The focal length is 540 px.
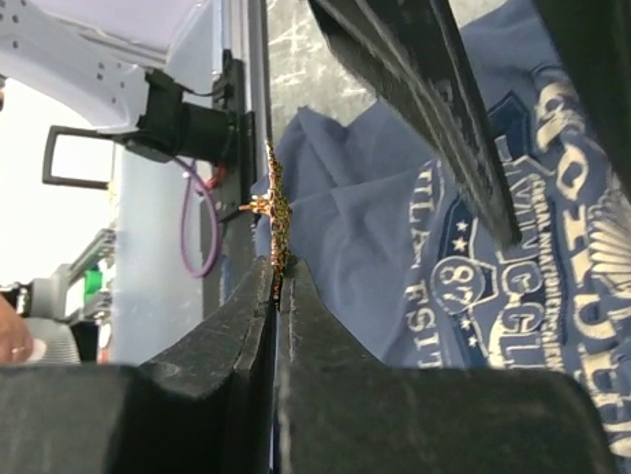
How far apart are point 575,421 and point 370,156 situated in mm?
387

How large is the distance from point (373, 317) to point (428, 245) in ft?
0.241

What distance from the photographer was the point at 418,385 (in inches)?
1.33

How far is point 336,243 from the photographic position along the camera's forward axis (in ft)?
1.391

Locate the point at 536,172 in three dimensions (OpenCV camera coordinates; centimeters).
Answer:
(12.3, -3.6, 30.1)

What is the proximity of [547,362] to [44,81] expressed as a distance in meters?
0.418

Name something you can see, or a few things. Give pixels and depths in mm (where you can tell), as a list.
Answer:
- brooch (277, 204)
- garment (398, 191): 380 mm

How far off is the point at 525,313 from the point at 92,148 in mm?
1536

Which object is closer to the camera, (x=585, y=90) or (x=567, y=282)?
(x=585, y=90)

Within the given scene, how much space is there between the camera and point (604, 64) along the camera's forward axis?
0.112 m

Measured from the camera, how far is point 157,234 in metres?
0.804

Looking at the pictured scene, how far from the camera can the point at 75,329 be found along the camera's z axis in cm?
106.0

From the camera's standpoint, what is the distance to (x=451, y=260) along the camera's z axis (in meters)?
0.340

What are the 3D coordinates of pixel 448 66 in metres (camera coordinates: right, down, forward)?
(0.026, -0.033, 0.102)

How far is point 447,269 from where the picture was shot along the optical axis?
13.43 inches

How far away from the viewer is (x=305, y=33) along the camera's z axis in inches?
21.05

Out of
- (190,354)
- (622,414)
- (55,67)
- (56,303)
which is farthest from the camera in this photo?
(56,303)

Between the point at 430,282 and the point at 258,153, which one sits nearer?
the point at 430,282
